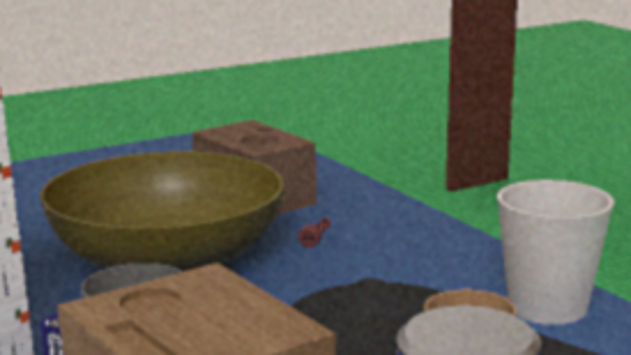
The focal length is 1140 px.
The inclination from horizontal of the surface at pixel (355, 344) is 1°.
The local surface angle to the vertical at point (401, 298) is 66°.
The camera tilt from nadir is 72°.
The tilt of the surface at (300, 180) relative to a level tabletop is 90°.
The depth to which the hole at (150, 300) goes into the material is 0.005 m.
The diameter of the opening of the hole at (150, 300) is 0.038 m.
